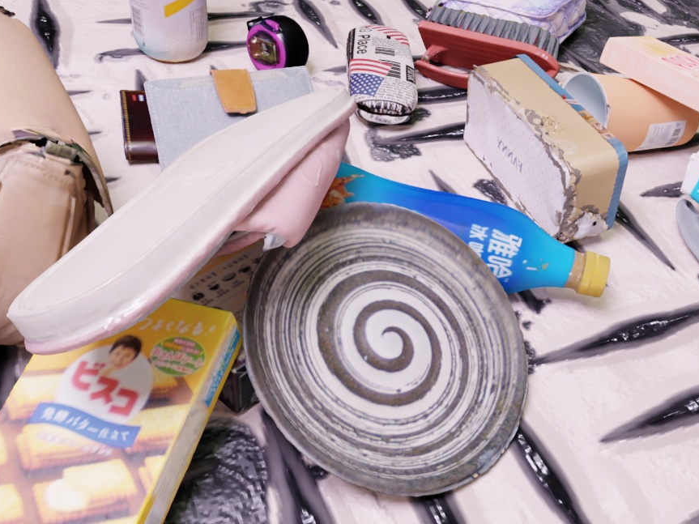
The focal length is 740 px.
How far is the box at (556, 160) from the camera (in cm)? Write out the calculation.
Edge pixels: (469, 78), (614, 218)
True size across the line of sight ≈ 16.8 cm
Size in pixels = √((614 − 469)² + (218 − 78)²) = 202 px
Distance from the camera = focal length × true size ÷ size in pixels = 740 × 16.8 ÷ 202 = 61.5 cm
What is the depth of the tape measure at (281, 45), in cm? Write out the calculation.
Edge pixels: (246, 42), (308, 42)
True size across the line of sight ≈ 5.8 cm
Size in pixels = 308 − 246 = 62 px
Distance from the camera = focal length × true size ÷ size in pixels = 740 × 5.8 ÷ 62 = 69.2 cm
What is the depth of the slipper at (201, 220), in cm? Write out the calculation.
Edge pixels: (30, 352), (340, 88)
True size across the line of sight ≈ 22.4 cm
Size in pixels = √((340 − 30)² + (352 − 88)²) = 407 px
Distance from the camera = focal length × true size ÷ size in pixels = 740 × 22.4 ÷ 407 = 40.7 cm
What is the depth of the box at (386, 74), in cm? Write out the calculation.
Edge pixels: (382, 25), (382, 124)
True size across the line of sight ≈ 9.6 cm
Size in pixels = 124 − 25 = 99 px
Distance from the camera = focal length × true size ÷ size in pixels = 740 × 9.6 ÷ 99 = 71.8 cm
